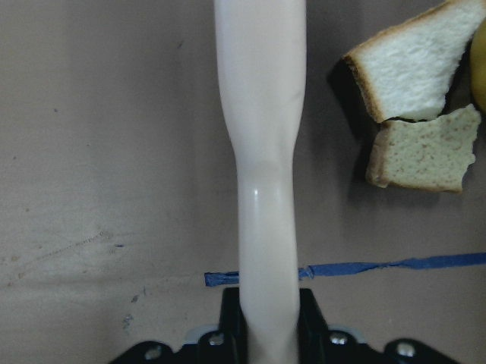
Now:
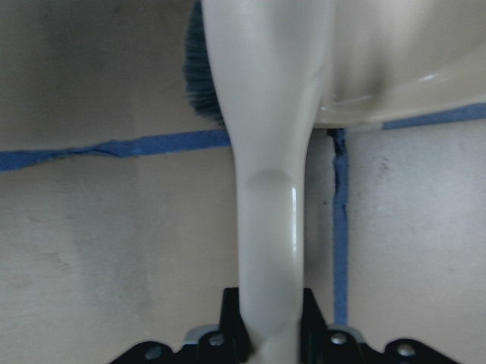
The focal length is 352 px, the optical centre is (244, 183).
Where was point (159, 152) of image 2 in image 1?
[439, 266]
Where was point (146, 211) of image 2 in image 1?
[425, 305]
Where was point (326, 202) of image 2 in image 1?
out of view
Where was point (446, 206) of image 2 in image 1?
out of view
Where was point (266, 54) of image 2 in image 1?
out of view
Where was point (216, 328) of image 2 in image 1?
on the gripper
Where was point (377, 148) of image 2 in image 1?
out of view
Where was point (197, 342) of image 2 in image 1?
on the gripper
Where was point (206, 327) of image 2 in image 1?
on the gripper
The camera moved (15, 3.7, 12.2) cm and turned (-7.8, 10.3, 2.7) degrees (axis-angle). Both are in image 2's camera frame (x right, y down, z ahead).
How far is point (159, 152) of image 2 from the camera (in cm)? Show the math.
In image 1: (439, 266)
Lens distortion: small
Corrected for the turn = (439, 266) rotated by (7.8, -10.3, -2.7) degrees = (362, 205)
Parallax in x = 362 - 159 = 203 px
Pixels from centre = 362 - 244 = 118 px
Depth = (focal length * move right - pixels from centre * move ahead) / parallax = (352 * 15 - 118 * 12.2) / 203 = (5280 - 1439.6) / 203 = 3840.4 / 203 = 18.9 cm
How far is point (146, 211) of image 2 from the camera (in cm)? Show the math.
In image 1: (425, 305)
Lens distortion: small
Corrected for the turn = (425, 305) rotated by (7.8, -10.3, -2.7) degrees = (350, 241)
Parallax in x = 350 - 146 = 204 px
Pixels from centre = 350 - 244 = 106 px
Depth = (focal length * move right - pixels from centre * move ahead) / parallax = (352 * 15 - 106 * 12.2) / 204 = (5280 - 1293.2) / 204 = 3986.8 / 204 = 19.5 cm
